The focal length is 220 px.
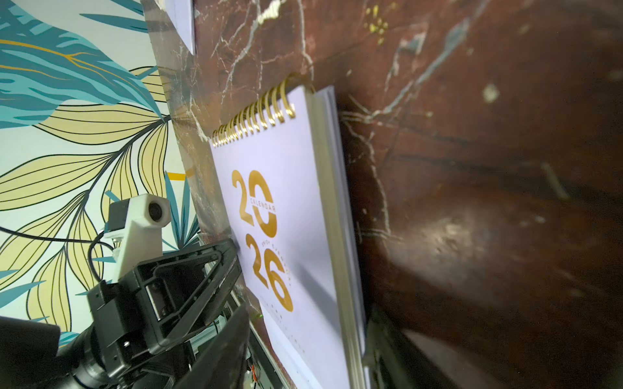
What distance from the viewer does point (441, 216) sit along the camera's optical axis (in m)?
0.06

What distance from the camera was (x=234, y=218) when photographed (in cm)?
19.7

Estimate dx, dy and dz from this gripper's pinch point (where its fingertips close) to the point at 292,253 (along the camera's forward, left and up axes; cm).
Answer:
(1.9, 0.8, 2.1)

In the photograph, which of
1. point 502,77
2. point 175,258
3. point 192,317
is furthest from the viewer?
point 175,258

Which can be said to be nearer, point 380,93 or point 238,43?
point 380,93

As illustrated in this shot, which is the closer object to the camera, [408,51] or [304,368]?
[408,51]

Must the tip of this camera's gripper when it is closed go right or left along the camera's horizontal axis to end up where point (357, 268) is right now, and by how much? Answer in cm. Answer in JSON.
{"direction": "right", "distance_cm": 2.0}

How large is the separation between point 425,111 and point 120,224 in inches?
10.90

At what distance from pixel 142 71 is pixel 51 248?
0.36m

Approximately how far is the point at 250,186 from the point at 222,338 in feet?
0.27

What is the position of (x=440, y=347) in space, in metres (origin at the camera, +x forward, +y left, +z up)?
(0.073, -0.045, -0.049)

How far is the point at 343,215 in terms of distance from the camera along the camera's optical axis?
0.08m

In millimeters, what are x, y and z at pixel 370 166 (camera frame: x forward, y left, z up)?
(77, -23, 8)

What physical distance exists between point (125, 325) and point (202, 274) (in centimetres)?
6.9

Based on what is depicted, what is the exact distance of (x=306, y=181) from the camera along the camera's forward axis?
85 mm

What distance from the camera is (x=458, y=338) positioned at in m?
0.07

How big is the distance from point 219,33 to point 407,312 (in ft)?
0.60

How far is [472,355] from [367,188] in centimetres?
5.6

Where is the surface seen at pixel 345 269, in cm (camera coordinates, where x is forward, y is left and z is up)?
(8.6, -1.6, -2.9)

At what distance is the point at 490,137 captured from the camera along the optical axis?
0.05 meters

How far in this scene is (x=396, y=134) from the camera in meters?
0.07

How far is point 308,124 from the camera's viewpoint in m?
0.07

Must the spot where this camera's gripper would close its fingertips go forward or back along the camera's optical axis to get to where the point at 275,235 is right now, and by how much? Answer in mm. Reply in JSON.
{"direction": "forward", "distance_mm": 33}

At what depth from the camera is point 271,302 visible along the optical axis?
0.18 metres

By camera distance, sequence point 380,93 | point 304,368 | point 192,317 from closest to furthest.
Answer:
point 380,93 → point 304,368 → point 192,317

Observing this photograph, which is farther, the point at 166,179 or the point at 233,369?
the point at 166,179

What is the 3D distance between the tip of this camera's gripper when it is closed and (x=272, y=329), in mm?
141
